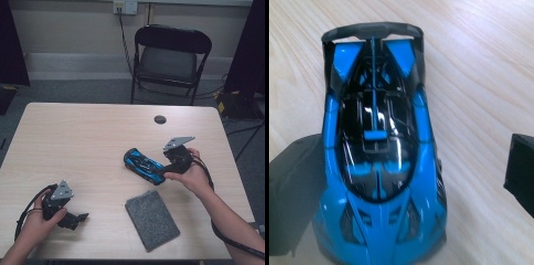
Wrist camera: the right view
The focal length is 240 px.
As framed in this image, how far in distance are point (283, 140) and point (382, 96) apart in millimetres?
75

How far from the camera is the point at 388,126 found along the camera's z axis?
0.408 feet

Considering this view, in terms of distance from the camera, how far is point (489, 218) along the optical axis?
13.6cm

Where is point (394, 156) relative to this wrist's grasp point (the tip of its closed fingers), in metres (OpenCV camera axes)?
(-0.009, 0.005, 0.008)

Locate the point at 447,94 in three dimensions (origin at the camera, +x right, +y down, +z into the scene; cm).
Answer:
(3.3, -2.8, 17.7)

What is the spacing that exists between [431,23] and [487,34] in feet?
0.163

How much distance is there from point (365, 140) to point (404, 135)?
0.066ft

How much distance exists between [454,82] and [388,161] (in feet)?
0.308

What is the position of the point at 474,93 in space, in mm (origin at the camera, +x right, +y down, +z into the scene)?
(54, -29, 178)

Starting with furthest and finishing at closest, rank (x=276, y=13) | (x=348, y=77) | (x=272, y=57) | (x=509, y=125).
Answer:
(x=276, y=13)
(x=272, y=57)
(x=509, y=125)
(x=348, y=77)

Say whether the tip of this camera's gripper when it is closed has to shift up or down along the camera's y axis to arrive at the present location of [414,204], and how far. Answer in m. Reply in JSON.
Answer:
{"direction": "down", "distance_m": 0.028}

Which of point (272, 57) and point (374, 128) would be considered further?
point (272, 57)

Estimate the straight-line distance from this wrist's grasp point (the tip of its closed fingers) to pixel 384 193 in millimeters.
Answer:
27

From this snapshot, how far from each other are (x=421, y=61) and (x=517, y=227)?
0.112 meters

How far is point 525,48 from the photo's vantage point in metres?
0.201

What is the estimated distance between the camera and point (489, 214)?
0.137m

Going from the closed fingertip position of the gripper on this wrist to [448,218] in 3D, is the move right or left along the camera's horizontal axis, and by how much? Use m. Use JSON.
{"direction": "right", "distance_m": 0.021}

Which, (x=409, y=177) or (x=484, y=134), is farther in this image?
(x=484, y=134)

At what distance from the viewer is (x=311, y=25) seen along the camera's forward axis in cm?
21.1

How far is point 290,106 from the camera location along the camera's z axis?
0.169 meters

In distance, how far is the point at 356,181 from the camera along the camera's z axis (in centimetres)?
11.6

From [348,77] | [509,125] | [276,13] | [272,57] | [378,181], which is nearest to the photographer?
[378,181]

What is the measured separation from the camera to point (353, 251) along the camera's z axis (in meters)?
0.109

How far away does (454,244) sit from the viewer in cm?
12.9

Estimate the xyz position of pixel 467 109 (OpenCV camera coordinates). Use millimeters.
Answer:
(46, -16, 170)

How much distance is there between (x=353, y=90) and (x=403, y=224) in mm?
76

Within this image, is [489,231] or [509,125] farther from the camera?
[509,125]
